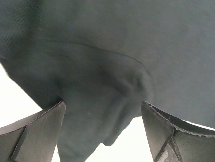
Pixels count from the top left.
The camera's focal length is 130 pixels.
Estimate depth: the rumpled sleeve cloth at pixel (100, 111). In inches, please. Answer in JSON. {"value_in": 6.8}
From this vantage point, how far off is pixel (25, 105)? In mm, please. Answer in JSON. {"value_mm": 139}
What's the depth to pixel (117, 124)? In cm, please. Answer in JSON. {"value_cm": 19.7}
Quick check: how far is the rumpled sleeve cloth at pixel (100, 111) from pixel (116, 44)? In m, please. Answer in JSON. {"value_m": 0.088}
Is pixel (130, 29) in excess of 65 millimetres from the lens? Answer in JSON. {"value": true}
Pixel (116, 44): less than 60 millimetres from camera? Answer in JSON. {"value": false}
